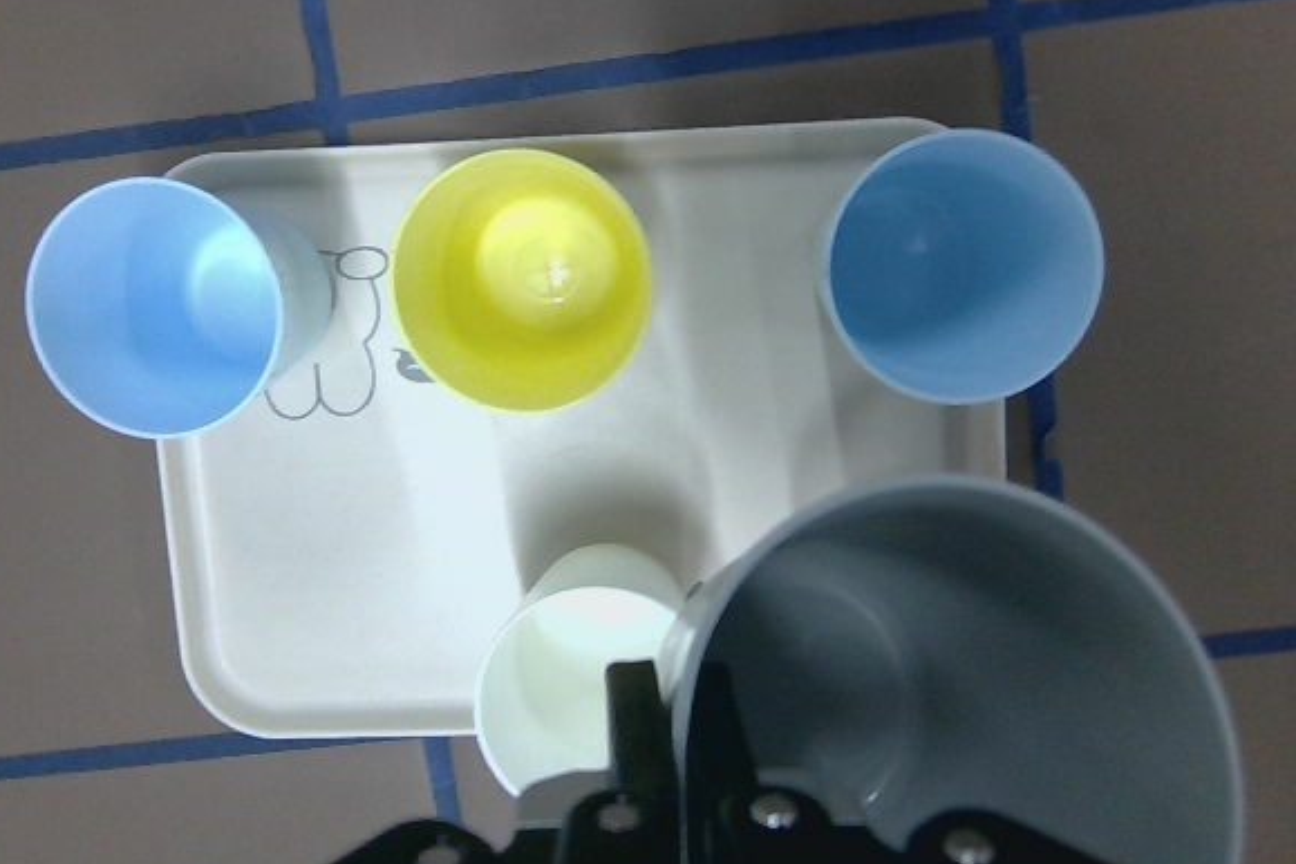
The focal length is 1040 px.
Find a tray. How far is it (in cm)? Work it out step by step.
Location: (363, 524)
Opposite edges: (159, 452), (1002, 408)
Apparent size = √((1002 − 159)² + (452 − 408)²) = 844 px
True size ≈ 31.1 cm
Depth = focal length × true size ÷ apparent size = 1040 × 31.1 ÷ 844 = 38.3 cm
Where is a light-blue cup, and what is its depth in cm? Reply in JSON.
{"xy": [173, 301], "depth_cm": 37.2}
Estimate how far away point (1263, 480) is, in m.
0.38
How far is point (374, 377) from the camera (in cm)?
38.7
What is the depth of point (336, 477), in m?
0.39
